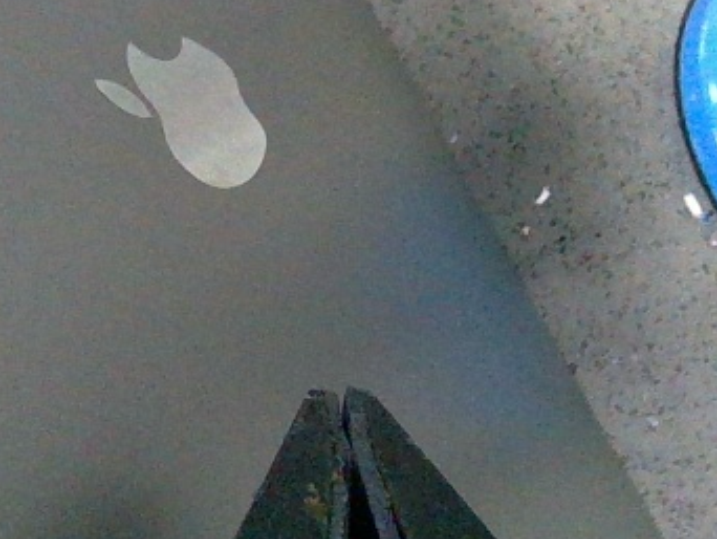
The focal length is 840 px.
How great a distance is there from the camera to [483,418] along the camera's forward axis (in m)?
0.227

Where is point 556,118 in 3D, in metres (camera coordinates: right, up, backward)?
(0.060, 0.047, -0.266)

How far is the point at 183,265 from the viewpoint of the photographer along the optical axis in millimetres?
195

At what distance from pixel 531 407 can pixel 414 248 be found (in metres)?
0.053

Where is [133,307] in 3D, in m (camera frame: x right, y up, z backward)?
(-0.051, -0.009, -0.186)

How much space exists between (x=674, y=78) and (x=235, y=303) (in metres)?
0.175

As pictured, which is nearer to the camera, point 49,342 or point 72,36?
point 49,342

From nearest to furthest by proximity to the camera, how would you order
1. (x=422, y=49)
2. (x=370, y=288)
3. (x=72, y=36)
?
(x=72, y=36) → (x=370, y=288) → (x=422, y=49)

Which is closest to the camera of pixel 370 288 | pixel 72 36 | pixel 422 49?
pixel 72 36

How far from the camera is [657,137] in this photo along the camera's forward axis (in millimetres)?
279

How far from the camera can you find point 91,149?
19.3 centimetres

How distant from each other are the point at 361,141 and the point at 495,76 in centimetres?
5.6

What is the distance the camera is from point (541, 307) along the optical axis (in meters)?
0.248

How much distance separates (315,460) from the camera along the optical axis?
3.33 inches

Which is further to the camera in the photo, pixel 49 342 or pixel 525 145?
pixel 525 145

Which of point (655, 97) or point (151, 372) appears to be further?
point (655, 97)

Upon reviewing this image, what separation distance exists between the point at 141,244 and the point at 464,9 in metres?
0.133

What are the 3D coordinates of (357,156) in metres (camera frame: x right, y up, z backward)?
(-0.001, 0.031, -0.230)

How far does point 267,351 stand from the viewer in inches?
7.87

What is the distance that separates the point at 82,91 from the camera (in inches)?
7.74

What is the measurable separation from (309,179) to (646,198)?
11.3cm

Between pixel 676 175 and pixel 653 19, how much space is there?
0.181 ft

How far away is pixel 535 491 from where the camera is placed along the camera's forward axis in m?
0.229
